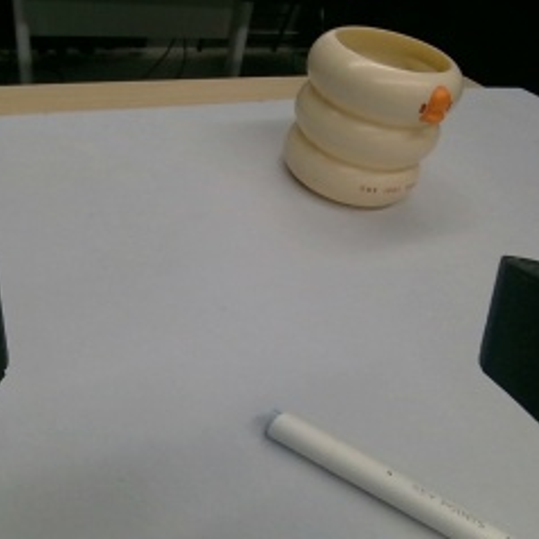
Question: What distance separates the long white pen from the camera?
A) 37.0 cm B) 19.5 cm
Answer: B) 19.5 cm

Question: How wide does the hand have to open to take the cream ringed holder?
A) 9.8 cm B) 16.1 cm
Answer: A) 9.8 cm

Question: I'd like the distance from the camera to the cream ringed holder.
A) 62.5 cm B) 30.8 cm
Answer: B) 30.8 cm

